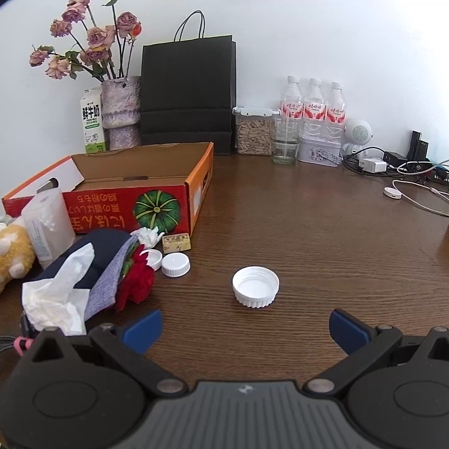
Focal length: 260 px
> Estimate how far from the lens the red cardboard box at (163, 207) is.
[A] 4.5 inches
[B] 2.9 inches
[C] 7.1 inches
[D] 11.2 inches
[D]
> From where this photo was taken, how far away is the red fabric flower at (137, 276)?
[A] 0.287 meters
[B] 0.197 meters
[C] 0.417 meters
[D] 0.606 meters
[B]
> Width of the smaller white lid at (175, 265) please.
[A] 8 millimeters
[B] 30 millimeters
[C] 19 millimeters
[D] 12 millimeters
[B]
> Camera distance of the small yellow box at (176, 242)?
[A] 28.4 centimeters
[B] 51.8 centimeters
[A]
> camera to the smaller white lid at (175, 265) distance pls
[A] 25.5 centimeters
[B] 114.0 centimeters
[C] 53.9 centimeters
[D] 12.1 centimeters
[A]
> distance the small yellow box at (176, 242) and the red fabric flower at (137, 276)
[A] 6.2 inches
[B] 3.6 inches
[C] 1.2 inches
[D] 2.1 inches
[B]
